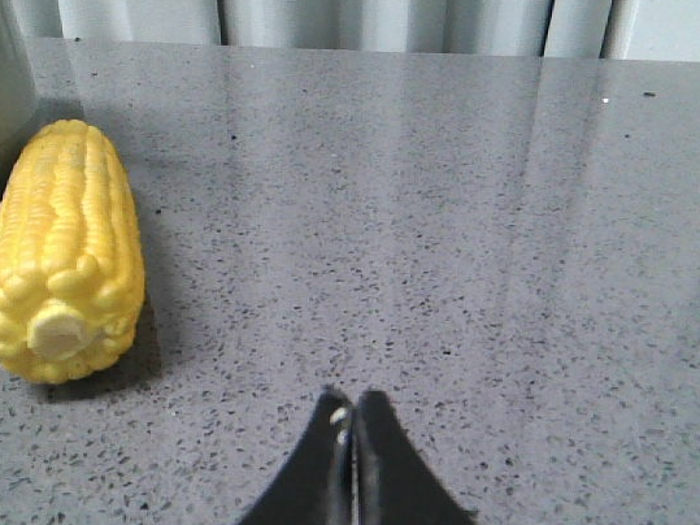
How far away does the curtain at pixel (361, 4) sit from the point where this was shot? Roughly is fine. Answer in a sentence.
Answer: I'd say 58 cm.
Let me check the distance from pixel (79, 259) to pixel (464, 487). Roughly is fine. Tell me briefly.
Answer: Somewhere around 13 cm.
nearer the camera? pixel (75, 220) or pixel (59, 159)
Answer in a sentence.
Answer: That would be pixel (75, 220).
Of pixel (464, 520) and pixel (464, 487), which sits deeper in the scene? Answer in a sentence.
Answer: Pixel (464, 487) lies farther out.
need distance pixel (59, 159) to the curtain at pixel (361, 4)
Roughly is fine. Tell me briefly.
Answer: Best guess: 41 cm.
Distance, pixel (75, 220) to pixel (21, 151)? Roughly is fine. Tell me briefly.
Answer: About 11 cm apart.
